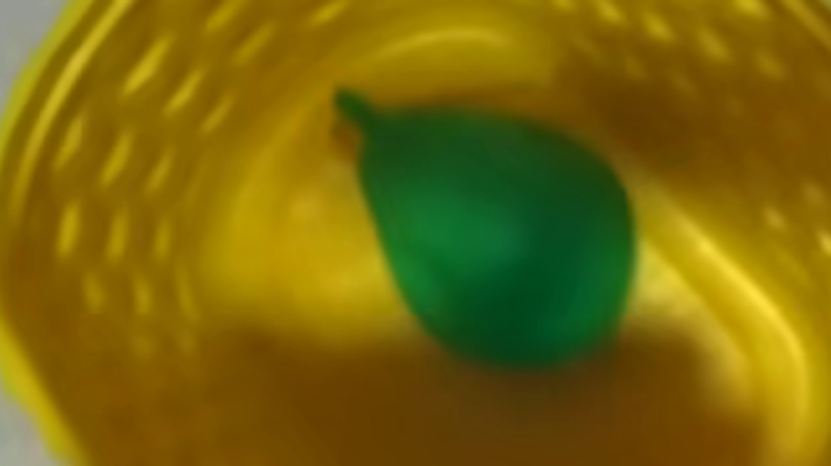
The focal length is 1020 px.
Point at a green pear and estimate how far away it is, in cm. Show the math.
Location: (502, 229)
Opposite edges: (460, 354), (496, 113)
Apparent span = √((496 − 460)² + (354 − 113)²) = 244 px
Physical span ≈ 6.9 cm
Distance = focal length × physical span / apparent span = 1020 × 6.9 / 244 = 28.8 cm
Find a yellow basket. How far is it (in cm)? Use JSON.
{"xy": [135, 153], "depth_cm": 25.8}
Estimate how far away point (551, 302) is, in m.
0.27
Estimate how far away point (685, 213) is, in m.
0.28
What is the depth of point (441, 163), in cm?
27.1
